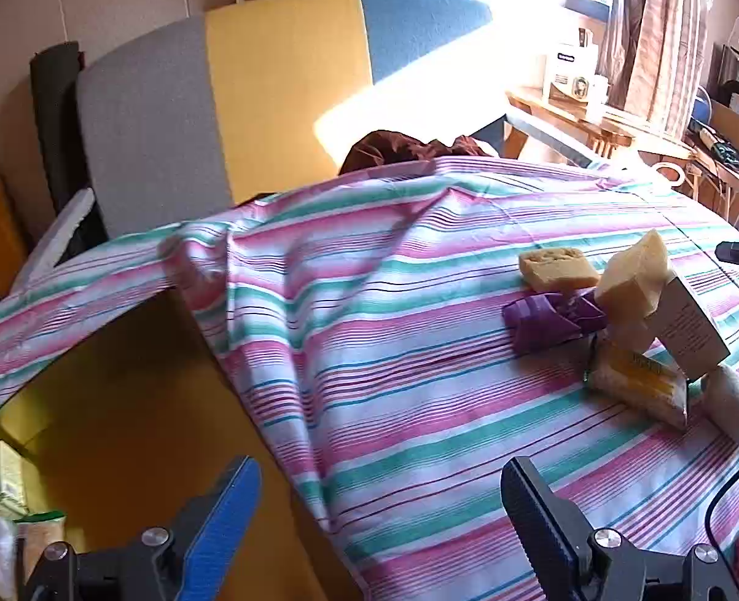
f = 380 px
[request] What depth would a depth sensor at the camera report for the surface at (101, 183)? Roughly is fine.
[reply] 0.77 m
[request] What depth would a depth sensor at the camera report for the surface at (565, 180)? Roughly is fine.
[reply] 0.57 m
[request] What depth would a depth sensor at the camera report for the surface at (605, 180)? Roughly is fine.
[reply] 0.62 m
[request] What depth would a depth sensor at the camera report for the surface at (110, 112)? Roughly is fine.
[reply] 0.70 m
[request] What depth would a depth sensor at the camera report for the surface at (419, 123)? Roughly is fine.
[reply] 0.92 m
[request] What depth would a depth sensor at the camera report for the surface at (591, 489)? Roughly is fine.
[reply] 0.19 m
